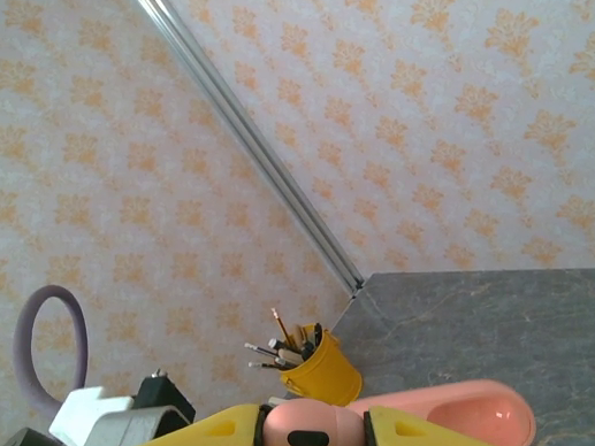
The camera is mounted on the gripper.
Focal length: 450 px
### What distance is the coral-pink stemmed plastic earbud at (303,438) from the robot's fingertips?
I'd put it at 1.2 centimetres.

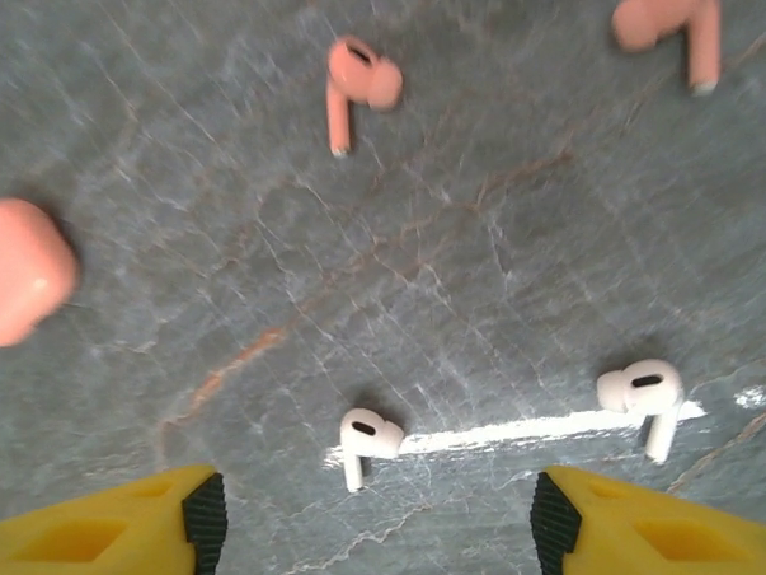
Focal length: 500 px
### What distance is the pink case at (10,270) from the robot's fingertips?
I'd put it at 17.3 centimetres.

